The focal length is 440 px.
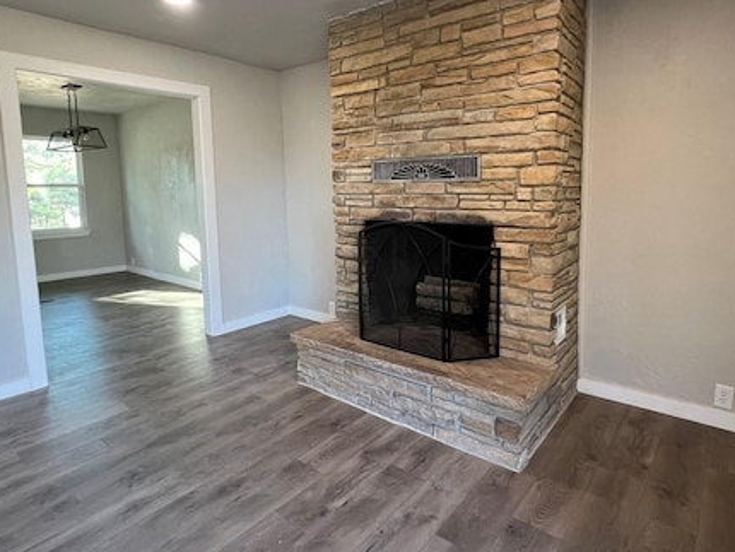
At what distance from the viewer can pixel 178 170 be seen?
5964mm

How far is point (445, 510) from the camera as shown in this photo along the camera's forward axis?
1.92m

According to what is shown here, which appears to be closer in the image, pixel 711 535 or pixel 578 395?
pixel 711 535

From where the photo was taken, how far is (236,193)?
411 cm

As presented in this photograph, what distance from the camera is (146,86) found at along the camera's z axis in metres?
3.40

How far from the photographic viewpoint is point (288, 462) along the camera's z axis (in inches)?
89.5

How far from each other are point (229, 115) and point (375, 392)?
282 cm

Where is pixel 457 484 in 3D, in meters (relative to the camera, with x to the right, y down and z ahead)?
(0.41, 0.92, 2.07)

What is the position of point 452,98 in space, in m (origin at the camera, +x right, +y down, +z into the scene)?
(0.49, -1.02, 2.38)

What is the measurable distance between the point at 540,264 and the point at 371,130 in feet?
4.48

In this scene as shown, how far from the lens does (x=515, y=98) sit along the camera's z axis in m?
2.15

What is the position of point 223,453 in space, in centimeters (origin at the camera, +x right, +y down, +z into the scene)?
(-71, 87, 236)

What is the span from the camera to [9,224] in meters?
2.92

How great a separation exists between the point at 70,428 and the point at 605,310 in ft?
10.4

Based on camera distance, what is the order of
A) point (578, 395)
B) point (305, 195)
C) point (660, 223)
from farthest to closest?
point (305, 195) → point (578, 395) → point (660, 223)

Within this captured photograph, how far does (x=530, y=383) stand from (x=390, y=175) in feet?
4.76

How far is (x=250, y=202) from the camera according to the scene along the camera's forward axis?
13.9ft

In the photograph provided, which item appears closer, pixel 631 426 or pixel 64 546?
pixel 64 546

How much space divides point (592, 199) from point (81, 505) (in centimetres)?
299

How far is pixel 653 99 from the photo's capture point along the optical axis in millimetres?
2253

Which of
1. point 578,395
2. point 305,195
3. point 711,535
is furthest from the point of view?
point 305,195

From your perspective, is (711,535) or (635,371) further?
(635,371)

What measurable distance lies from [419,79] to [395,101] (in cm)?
21
